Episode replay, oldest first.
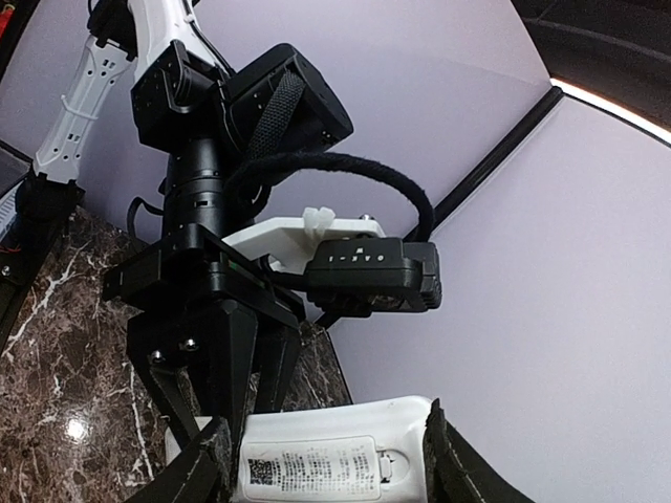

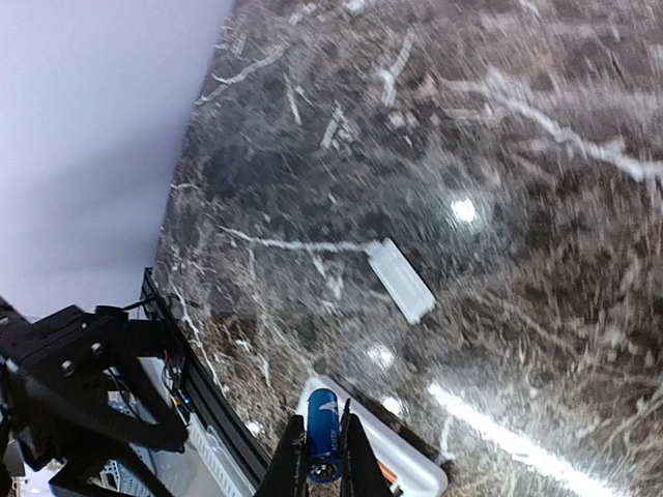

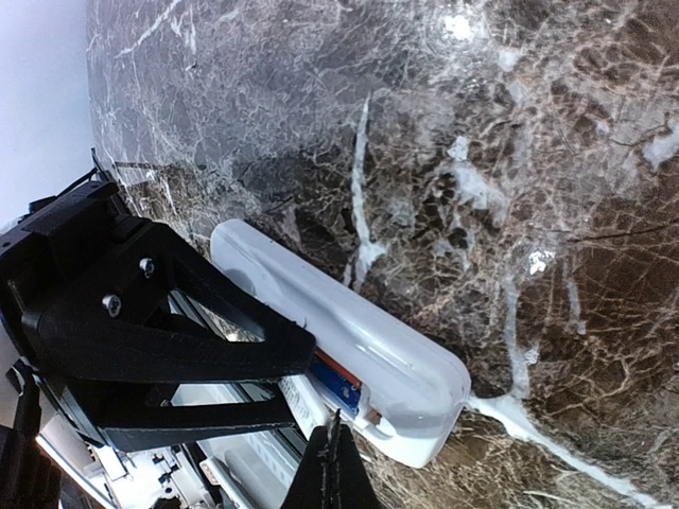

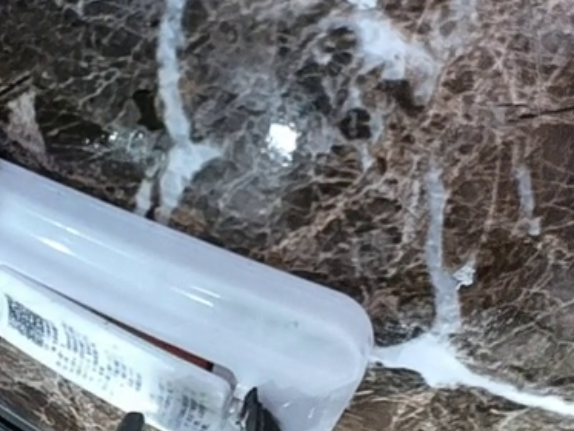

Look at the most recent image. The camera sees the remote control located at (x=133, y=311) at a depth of 3.8 inches.
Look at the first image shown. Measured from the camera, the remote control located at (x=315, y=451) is 4.6 inches away.
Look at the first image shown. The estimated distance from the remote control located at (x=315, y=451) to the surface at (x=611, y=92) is 119.8 inches.
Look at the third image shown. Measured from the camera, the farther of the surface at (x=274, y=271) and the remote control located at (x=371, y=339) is the surface at (x=274, y=271).
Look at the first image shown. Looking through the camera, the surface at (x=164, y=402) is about 5.5 inches away.
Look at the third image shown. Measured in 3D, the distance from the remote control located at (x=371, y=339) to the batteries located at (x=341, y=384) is 0.7 inches.
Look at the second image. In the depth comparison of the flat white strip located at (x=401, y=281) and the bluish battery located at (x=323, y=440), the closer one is the bluish battery.
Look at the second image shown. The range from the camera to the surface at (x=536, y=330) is 6.4 inches.
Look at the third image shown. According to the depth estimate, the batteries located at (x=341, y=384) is 4.2 inches from the camera.
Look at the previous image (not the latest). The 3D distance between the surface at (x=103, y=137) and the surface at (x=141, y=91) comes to 10.6 inches.
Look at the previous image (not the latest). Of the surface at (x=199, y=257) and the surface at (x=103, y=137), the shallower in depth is the surface at (x=199, y=257).
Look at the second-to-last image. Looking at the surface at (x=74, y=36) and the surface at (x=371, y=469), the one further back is the surface at (x=74, y=36).
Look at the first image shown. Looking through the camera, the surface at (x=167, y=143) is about 8.6 inches away.
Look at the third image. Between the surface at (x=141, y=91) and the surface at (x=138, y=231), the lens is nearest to the surface at (x=138, y=231).
